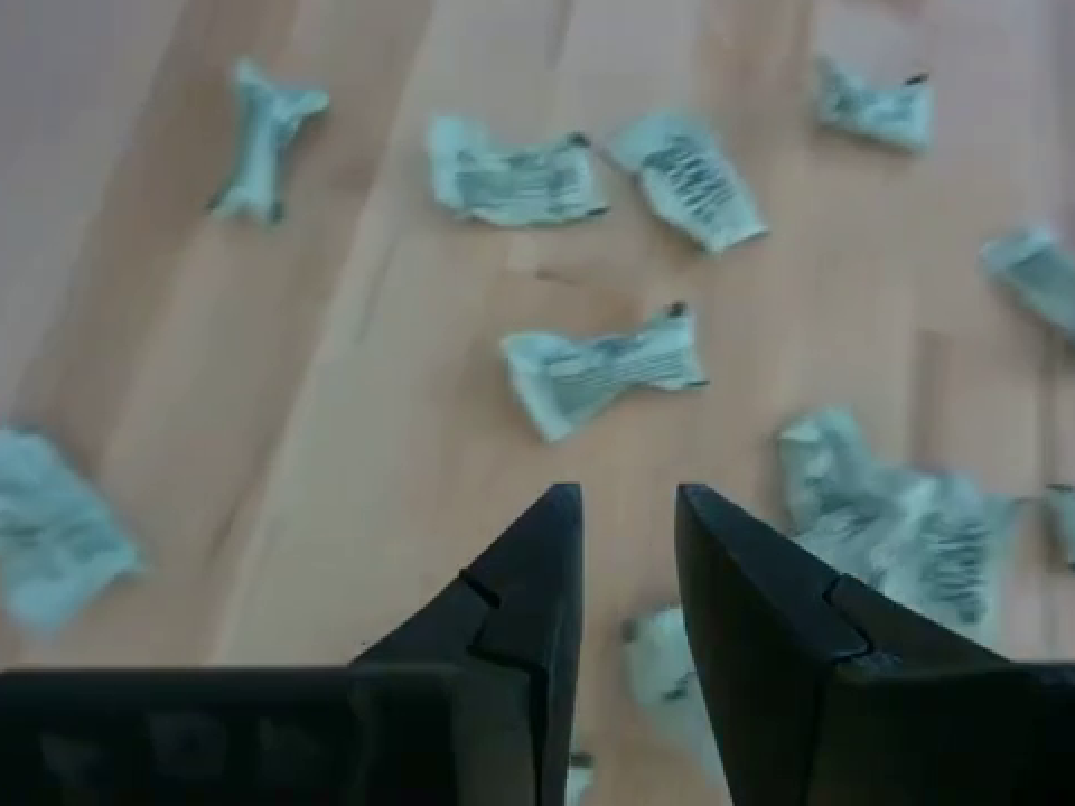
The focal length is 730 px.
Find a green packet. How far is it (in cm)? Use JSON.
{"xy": [507, 186], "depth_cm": 22.4}
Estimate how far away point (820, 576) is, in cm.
7.4
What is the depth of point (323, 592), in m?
0.186
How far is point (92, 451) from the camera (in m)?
0.190
